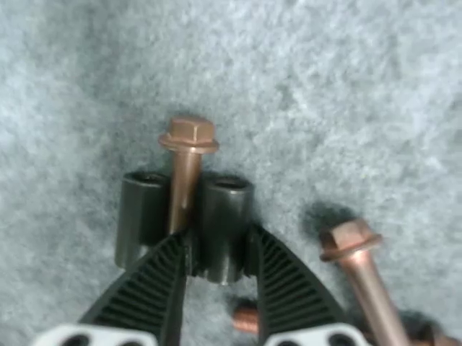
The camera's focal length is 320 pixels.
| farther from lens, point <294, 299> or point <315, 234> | point <315, 234> |
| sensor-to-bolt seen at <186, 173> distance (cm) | 11.1 |
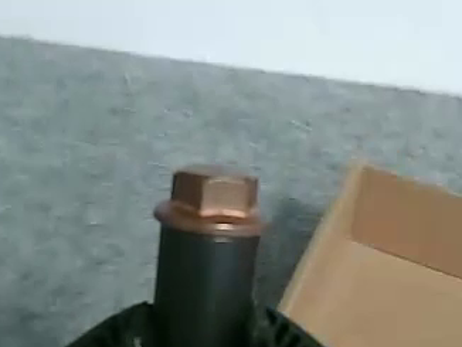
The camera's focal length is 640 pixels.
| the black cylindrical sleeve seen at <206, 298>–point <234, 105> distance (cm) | 30.4 |
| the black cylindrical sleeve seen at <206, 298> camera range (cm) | 11.6 |
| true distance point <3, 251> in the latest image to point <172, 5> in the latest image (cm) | 20.2 |
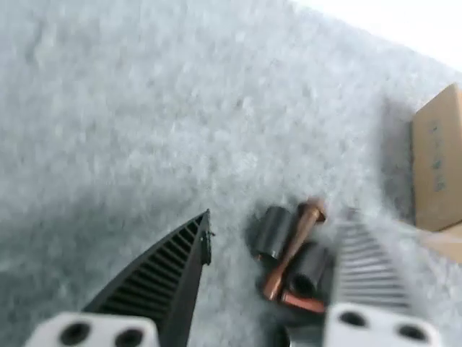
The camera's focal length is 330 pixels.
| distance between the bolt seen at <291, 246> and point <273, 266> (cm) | 1.8 |
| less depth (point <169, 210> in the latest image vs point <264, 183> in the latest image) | point <169, 210> in the latest image |
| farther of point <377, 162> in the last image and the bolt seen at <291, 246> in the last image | point <377, 162> in the last image |
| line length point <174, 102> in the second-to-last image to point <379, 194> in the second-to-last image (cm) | 16.6 |
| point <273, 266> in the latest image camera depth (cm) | 19.6 |
